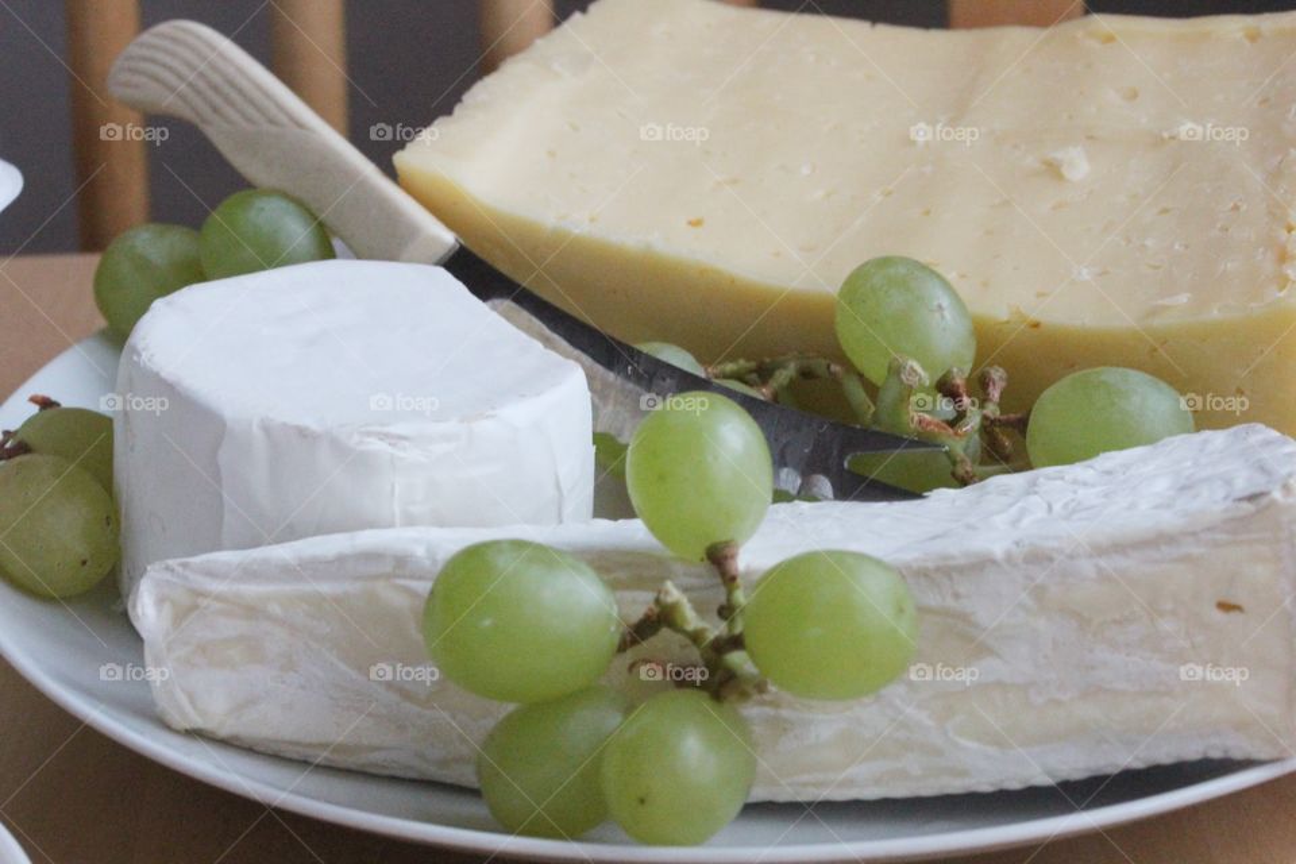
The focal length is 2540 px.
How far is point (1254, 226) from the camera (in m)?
0.493
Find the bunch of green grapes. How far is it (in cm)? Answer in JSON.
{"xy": [581, 632], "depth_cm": 34.8}
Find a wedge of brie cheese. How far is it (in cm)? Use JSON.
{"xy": [338, 415], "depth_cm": 40.1}
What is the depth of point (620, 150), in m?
0.553
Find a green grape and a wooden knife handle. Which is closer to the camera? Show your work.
Green grape: at (520, 621), depth ≈ 34.4 cm
Wooden knife handle: at (276, 139), depth ≈ 50.3 cm
Comparison: 34.4 < 50.3
Answer: green grape
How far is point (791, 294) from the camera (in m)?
0.500
